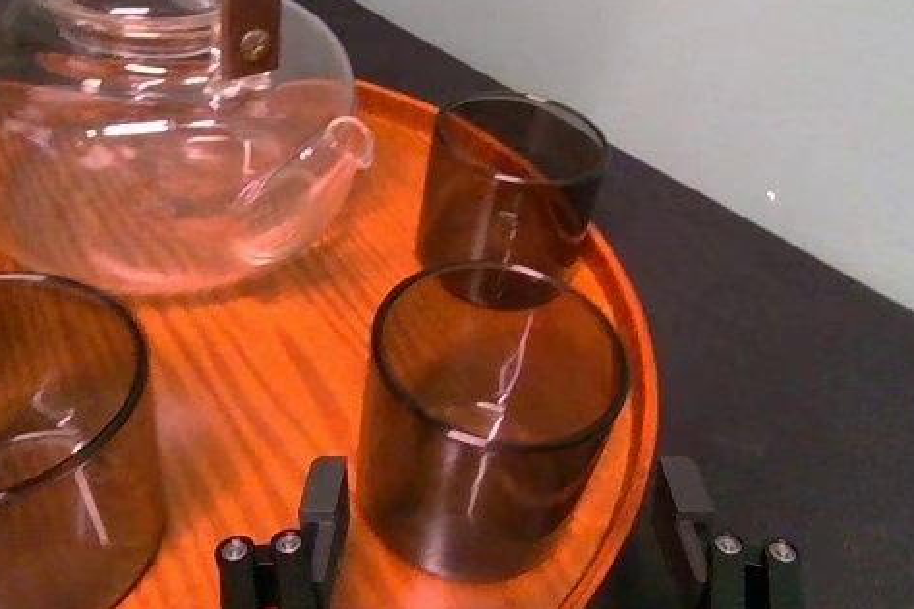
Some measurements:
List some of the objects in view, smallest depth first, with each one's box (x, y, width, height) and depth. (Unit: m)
- brown glass cup: [357, 263, 273, 317]; 0.241 m
- brown glass cup: [417, 93, 192, 185]; 0.262 m

